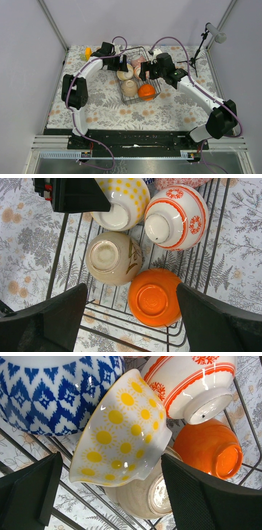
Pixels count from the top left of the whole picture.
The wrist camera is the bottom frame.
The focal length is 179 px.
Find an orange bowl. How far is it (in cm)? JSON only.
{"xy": [210, 449], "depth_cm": 24.8}
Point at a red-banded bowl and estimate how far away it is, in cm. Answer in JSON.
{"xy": [193, 373], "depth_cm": 16.0}
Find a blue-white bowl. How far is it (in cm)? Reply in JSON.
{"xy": [48, 381], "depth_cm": 10.7}
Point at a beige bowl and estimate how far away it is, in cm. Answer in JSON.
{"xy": [144, 494], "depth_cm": 20.0}
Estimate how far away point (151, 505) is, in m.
0.204
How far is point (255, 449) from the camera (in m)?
0.416
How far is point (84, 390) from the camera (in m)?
0.115
